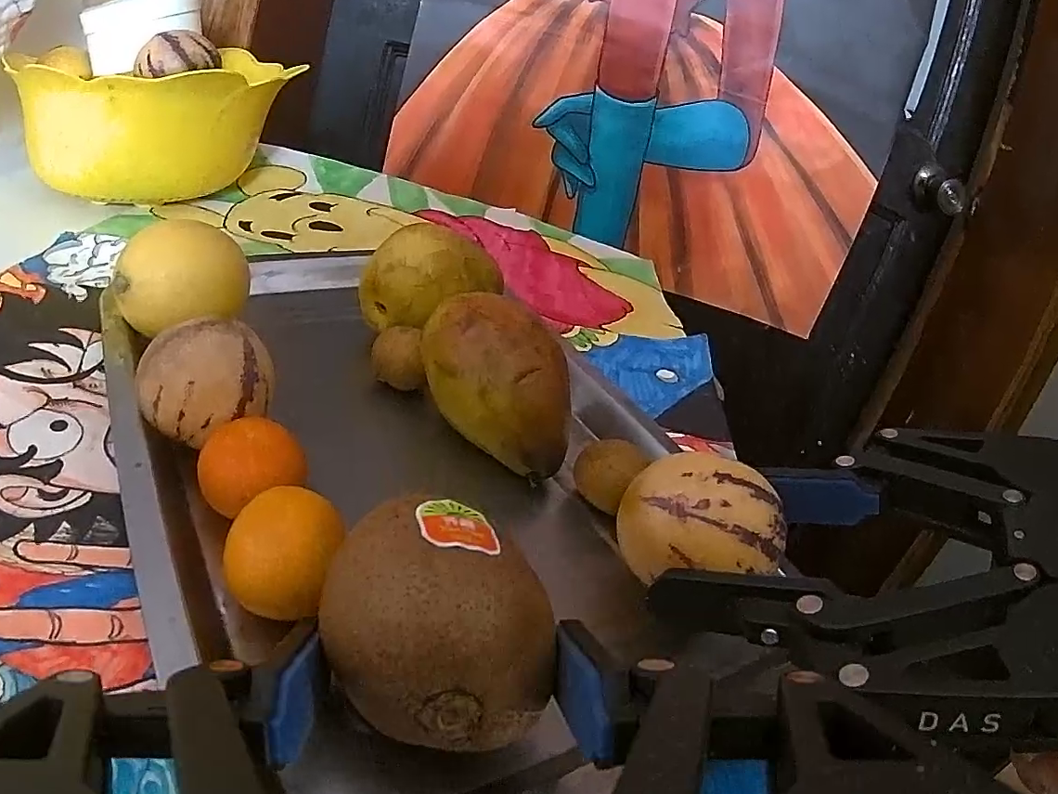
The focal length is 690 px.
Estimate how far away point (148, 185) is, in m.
0.39
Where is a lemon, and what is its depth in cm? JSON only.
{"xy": [178, 269], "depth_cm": 25.0}
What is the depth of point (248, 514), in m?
0.18
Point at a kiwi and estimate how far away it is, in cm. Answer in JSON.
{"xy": [435, 638], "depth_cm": 12.6}
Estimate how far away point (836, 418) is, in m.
0.88
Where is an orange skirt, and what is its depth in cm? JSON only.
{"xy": [755, 240], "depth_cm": 75.4}
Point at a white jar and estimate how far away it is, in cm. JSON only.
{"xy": [121, 18], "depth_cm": 32.3}
